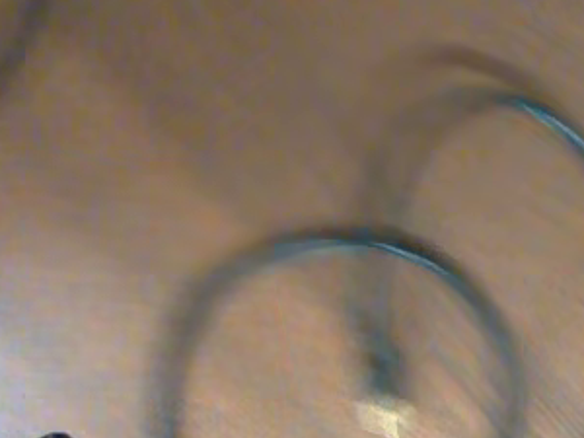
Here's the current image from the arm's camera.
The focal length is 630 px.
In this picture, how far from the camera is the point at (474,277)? It's 0.241 m away.
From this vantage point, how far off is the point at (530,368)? Looks like 0.236 m.
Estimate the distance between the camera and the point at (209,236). The depth is 0.248 m.
